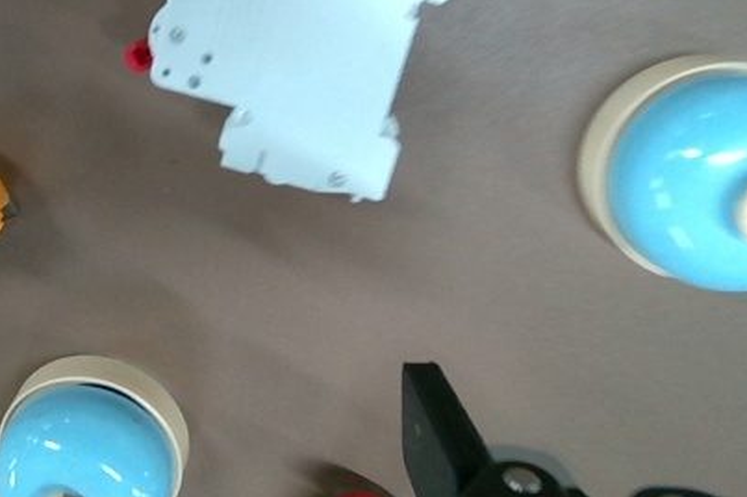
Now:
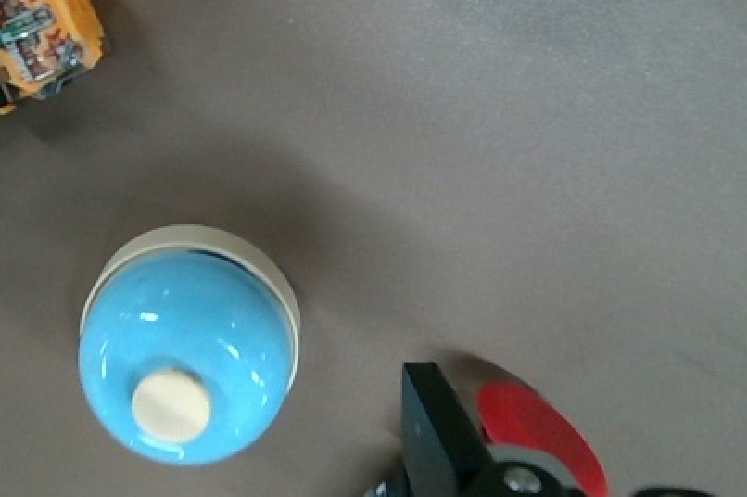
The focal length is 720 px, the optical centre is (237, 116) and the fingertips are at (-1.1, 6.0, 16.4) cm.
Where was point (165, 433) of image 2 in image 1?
out of view
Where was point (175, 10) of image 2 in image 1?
[67, 180]
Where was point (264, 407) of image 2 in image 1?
out of view
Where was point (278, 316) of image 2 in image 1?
[161, 437]
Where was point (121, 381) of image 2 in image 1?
out of view
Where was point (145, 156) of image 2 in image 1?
[51, 297]
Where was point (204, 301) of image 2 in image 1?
[91, 433]
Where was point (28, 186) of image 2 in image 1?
out of view
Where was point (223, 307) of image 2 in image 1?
[108, 436]
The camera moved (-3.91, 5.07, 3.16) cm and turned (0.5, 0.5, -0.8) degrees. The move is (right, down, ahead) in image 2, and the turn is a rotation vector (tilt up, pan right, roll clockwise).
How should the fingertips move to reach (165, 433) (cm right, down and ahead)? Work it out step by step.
Match in image 1: out of view, so can't triangulate
Depth: about 17.7 cm
Right of the camera = (x - centre x) * depth / focal length = (165 - 237) * 17.7 / 720 = -1.8 cm
Down from the camera = (y - centre y) * depth / focal length = (433 - 116) * 17.7 / 720 = 7.8 cm
Offset = (right, down, depth) - fingertips = (-1.8, 7.8, 17.7) - (-1.1, 6.0, 16.4) = (-0.7, 1.8, 1.3) cm
Between the fingers? no
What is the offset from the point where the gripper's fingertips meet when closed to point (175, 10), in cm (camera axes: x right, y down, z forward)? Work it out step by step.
Match in image 1: (67, 180)
Lens distortion: small
Corrected for the turn = (67, 180) rotated by (-0.5, -0.5, 0.8) degrees = (59, 184)
Shift in y = 184 - 10 = 174 px
Pixels from centre = 184 - 116 = 68 px
Depth = (focal length * move down - pixels from centre * move ahead) / shift = (720 * 5.07 - 68 * 3.16) / 174 = (3650.4 - 214.88) / 174 = 3435.52 / 174 = 19.7 cm
Right of the camera = (x - centre x) * depth / focal length = (175 - 237) * 19.7 / 720 = -1.7 cm
Down from the camera = (y - centre y) * depth / focal length = (10 - 116) * 19.7 / 720 = -2.9 cm
Offset = (right, down, depth) - fingertips = (-1.7, -2.9, 19.7) - (-1.1, 6.0, 16.4) = (-0.6, -8.9, 3.3) cm
Between the fingers? no
